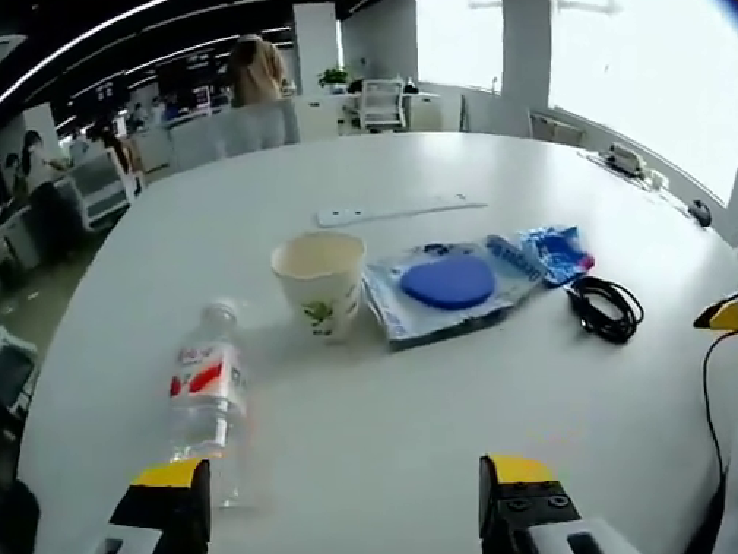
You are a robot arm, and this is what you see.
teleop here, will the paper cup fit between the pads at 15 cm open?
Yes.
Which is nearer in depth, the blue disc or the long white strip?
The blue disc.
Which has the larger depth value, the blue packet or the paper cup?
The blue packet.
